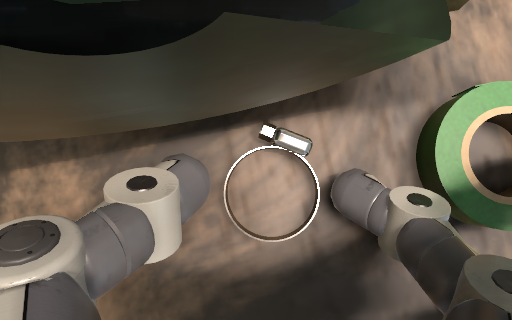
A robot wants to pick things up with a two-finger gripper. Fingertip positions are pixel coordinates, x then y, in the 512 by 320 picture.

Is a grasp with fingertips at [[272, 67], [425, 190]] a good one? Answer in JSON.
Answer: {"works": false, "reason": "misses"}

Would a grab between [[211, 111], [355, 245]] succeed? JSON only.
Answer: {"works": true}

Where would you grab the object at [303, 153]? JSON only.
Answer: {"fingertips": [[270, 100], [279, 265]]}

